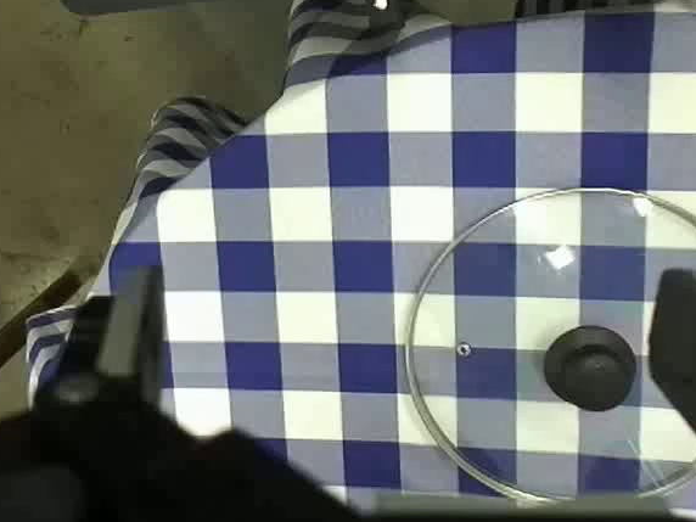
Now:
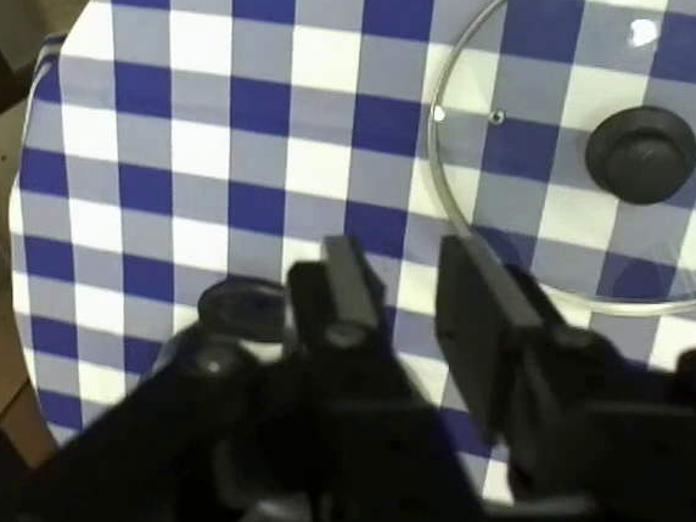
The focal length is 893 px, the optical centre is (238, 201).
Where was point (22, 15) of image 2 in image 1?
out of view
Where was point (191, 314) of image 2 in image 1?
out of view
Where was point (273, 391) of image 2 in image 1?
on the gripper
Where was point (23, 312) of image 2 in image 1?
out of view
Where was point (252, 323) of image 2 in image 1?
out of view
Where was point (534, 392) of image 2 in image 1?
on the gripper
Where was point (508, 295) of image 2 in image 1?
on the gripper
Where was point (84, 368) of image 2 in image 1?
out of view
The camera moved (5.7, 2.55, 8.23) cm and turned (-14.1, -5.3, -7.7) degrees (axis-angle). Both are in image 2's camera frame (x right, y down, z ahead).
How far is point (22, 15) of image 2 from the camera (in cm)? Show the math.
Match in image 1: out of view, so can't triangulate
Depth by eye ≈ 164.2 cm
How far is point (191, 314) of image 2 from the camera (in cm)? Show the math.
Match in image 1: out of view, so can't triangulate
Depth by eye ≈ 74.0 cm
